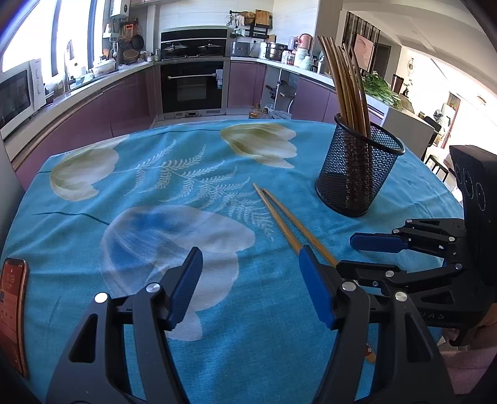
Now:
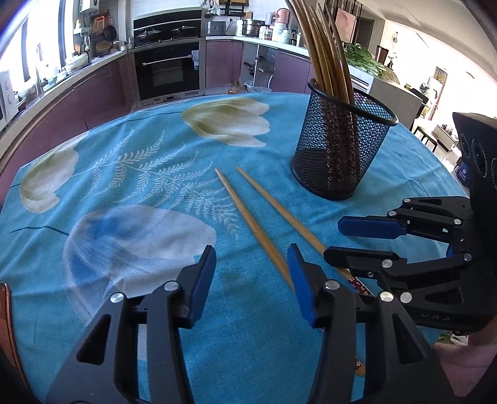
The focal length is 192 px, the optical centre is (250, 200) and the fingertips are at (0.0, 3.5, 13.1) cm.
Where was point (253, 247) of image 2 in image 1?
[285, 248]
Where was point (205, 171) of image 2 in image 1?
[243, 184]
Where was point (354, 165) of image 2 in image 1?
[367, 187]
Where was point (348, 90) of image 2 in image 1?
[366, 124]
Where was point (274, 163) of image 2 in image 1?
[301, 183]
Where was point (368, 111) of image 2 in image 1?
[382, 142]
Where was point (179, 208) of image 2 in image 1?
[223, 213]
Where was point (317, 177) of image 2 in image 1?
[337, 196]
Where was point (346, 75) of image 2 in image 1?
[365, 110]
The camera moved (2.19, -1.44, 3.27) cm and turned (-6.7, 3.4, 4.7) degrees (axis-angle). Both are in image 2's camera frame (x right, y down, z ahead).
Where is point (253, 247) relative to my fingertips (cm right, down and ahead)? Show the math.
Match in image 1: (285, 248)
Lens distortion: small
Without the rotation = (285, 248) rotated by (6.7, -3.4, -4.7) degrees = (276, 222)
Shift in y = 222 - 247 = -25 px
Pixels from centre = 222 - 200 = 22 px
Depth = (focal length * move down - pixels from centre * move ahead) / shift = (192 * (-1.44) - 22 * 3.27) / (-25) = (-276.48 - 71.94) / (-25) = -348.42 / (-25) = 13.9 cm
Right of the camera = (x - centre x) * depth / focal length = (253 - 250) * 13.9 / 192 = 0.2 cm
Down from the camera = (y - centre y) * depth / focal length = (247 - 200) * 13.9 / 192 = 3.4 cm
Offset = (right, down, depth) - fingertips = (0.2, 3.4, 13.9) - (0.0, 3.5, 13.1) = (0.2, -0.1, 0.8) cm
Between the fingers? maybe
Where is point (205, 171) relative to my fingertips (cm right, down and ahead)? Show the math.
Match in image 1: (243, 184)
Lens distortion: too large to triangulate
Depth by eye ~ 18.8 cm
Right of the camera ~ -4.6 cm
Down from the camera ~ -3.0 cm
Offset = (right, down, depth) - fingertips = (-4.6, -3.0, 18.8) - (0.0, 3.5, 13.1) = (-4.6, -6.5, 5.7) cm
Between the fingers? no
